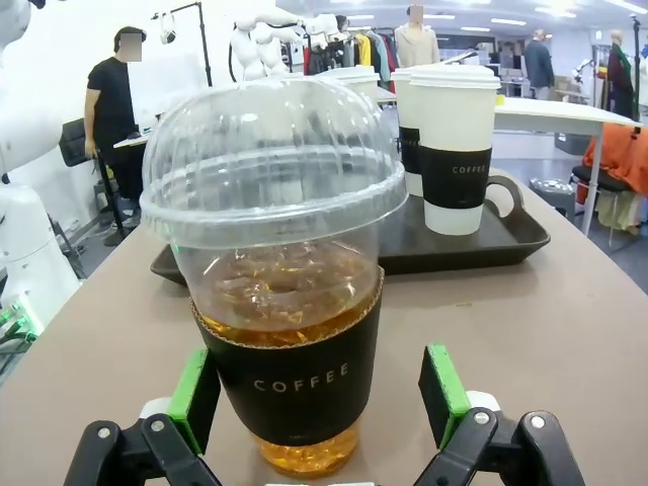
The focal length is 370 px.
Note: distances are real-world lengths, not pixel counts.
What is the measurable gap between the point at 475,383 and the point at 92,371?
0.934ft

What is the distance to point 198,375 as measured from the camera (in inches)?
4.42

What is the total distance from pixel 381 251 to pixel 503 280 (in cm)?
12.5

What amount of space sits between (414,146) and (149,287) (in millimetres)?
350

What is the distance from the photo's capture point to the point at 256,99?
0.08 m

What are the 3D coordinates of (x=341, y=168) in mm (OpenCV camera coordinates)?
(4, -20, 83)

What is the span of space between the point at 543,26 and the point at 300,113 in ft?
22.32

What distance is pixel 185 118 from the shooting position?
8.1 cm

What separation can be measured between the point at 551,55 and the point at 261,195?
692.0cm

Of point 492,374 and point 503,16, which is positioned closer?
point 492,374

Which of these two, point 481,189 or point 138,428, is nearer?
point 138,428

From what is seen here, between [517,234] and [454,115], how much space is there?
143mm

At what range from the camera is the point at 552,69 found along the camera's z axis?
4.60 metres

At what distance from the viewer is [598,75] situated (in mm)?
3278

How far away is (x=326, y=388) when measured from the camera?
0.12 metres

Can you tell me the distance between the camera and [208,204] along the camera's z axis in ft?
0.26

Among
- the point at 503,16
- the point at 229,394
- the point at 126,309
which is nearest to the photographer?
the point at 229,394

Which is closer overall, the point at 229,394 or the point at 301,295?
the point at 301,295

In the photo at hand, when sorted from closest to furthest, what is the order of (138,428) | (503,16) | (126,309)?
(138,428) → (126,309) → (503,16)

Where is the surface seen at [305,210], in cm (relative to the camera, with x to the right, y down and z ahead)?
(-0.4, -1.0, 8.0)

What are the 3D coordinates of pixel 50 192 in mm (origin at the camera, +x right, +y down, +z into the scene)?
(-2145, -473, 2270)

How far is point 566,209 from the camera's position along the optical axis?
176.3 centimetres

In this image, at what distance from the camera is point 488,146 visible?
0.32 metres
